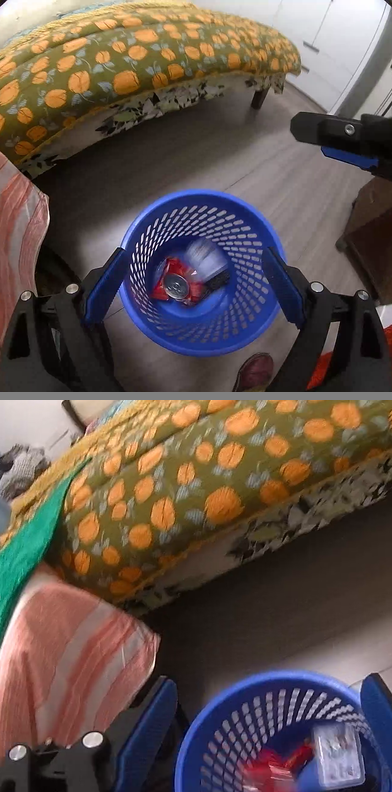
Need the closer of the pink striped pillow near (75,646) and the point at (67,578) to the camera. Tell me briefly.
The pink striped pillow near (75,646) is nearer.

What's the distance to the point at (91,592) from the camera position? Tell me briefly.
Roughly 49.6 centimeters.

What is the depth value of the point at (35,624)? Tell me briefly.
Depth: 32.0 centimeters.

